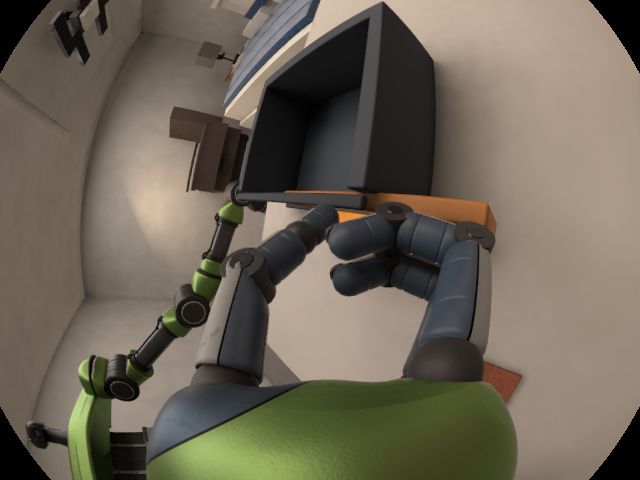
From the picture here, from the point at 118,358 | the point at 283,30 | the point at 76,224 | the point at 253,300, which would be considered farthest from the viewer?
the point at 76,224

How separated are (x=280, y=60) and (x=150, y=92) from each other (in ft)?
10.07

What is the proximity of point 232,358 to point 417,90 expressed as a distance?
0.21 meters

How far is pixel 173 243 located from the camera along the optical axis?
313.7 cm

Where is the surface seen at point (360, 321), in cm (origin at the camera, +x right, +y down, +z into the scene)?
(4.5, 9.0, 22.6)

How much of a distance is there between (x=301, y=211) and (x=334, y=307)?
0.15 meters

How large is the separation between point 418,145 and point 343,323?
20.5 centimetres

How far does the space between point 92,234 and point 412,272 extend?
424.8 cm

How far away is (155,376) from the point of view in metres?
1.50

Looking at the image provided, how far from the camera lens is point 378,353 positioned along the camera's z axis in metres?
0.20

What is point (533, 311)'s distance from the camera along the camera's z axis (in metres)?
0.10

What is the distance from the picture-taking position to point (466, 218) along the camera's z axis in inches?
3.25

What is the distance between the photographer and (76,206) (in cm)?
174.3

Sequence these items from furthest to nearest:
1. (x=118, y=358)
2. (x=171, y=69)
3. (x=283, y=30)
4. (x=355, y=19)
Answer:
(x=171, y=69) → (x=283, y=30) → (x=118, y=358) → (x=355, y=19)

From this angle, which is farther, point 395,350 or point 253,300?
point 395,350

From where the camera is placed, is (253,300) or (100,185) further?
(100,185)

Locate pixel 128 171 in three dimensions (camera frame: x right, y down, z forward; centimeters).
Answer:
(-306.5, -109.6, 239.8)

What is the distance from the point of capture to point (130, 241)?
2622mm

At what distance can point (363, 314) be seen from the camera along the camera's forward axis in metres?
0.22

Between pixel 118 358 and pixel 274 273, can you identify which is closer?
pixel 274 273

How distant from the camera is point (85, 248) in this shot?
2055mm

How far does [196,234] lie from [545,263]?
4029 millimetres

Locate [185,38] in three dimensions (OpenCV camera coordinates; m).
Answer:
(-2.481, -3.717, 2.192)
